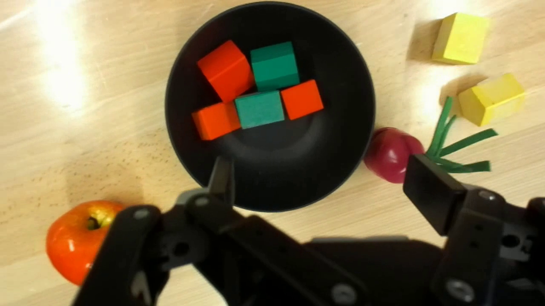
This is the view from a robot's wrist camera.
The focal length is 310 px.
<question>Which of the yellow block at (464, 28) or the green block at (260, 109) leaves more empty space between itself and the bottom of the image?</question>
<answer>The yellow block.</answer>
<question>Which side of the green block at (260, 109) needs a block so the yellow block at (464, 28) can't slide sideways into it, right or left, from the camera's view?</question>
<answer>Right.</answer>
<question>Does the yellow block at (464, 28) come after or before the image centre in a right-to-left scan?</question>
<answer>Before.</answer>
